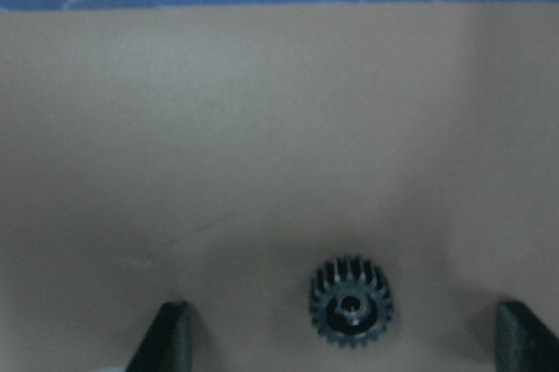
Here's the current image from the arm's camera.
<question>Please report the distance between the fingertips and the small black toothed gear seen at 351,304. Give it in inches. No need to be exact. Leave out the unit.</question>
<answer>1</answer>
